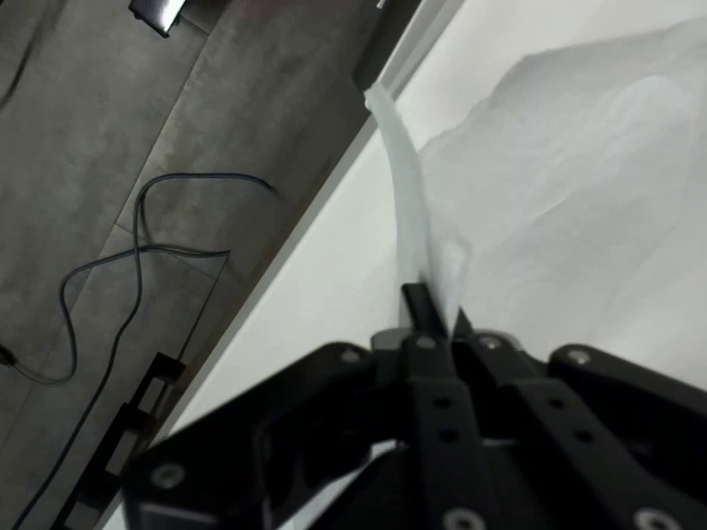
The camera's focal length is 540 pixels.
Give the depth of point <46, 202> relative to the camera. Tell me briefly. It's 114.4 centimetres away.
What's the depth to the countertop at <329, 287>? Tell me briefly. Around 26.7 centimetres.
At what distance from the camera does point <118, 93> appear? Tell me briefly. Maybe 104.6 centimetres.
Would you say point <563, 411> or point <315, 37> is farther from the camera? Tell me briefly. Point <315, 37>, by depth.
